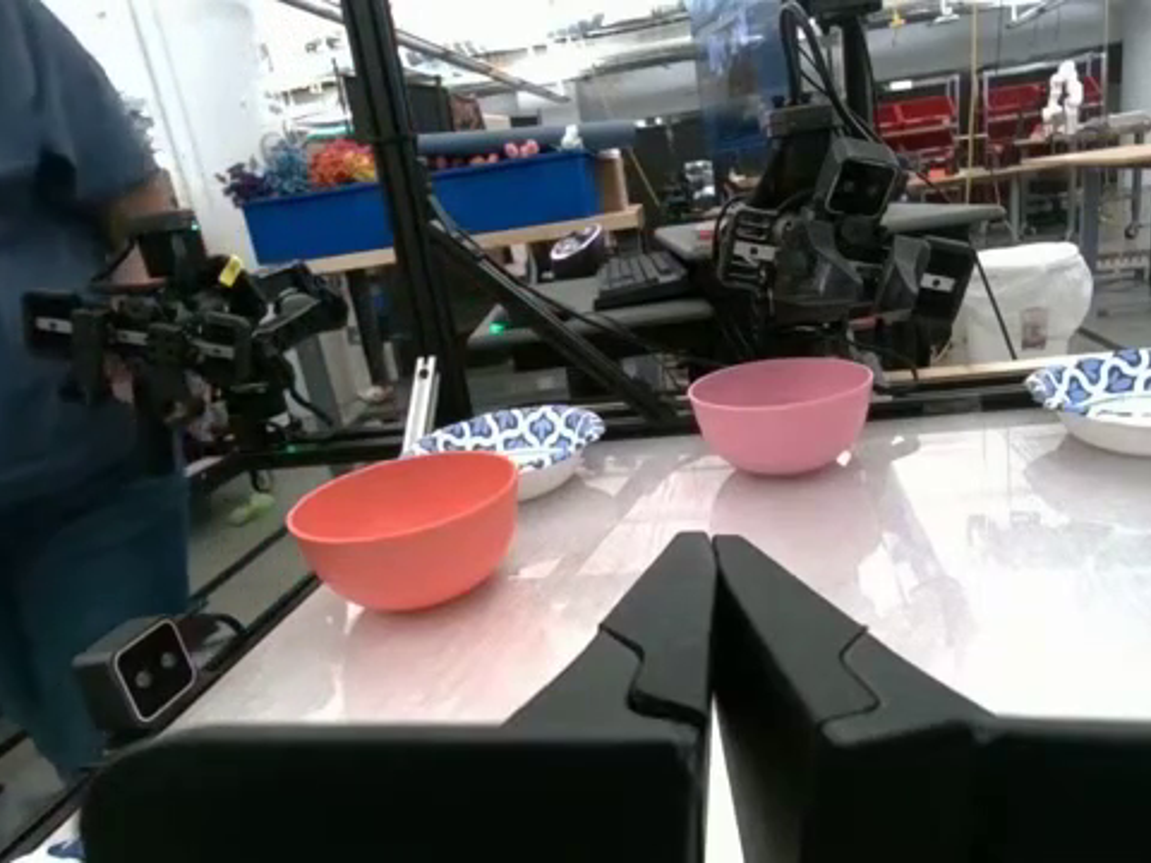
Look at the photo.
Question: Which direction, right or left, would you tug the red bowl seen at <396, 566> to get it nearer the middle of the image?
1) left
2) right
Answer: 2

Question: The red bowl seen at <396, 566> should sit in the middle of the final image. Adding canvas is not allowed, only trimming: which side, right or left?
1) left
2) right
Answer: 2

